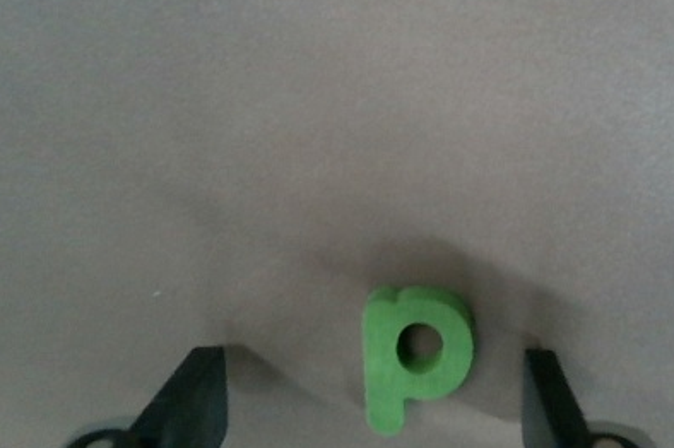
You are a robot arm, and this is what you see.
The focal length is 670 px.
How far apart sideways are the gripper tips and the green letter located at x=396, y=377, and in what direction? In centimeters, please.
right 0.6
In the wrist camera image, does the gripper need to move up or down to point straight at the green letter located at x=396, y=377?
up
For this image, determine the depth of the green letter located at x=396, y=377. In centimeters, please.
14.6
